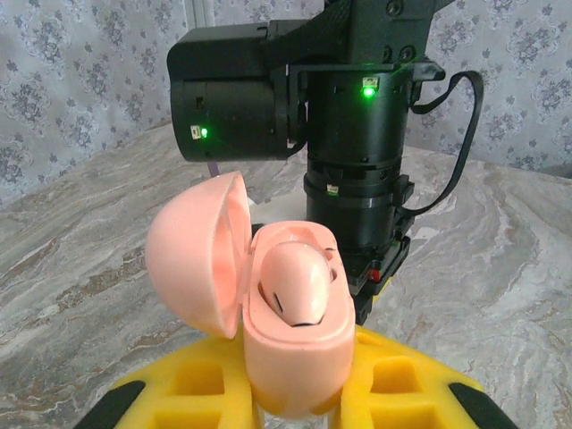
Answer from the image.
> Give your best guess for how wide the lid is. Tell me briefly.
Somewhere near 2.2 cm.
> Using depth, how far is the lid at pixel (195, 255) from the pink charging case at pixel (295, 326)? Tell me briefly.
Best guess: 2.2 cm.
